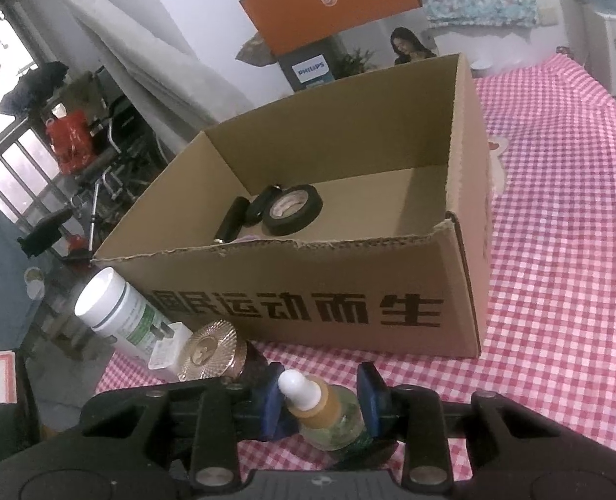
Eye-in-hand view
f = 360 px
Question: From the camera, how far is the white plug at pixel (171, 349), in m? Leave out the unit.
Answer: 0.259

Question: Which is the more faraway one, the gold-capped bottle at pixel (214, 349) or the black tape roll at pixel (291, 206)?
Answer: black tape roll

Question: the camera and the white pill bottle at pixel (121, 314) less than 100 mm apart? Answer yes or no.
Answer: no

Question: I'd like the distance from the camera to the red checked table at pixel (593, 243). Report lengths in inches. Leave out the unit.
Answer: 7.8

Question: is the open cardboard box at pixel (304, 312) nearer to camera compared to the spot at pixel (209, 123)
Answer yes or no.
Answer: yes

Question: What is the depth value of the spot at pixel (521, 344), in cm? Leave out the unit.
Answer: 18.4

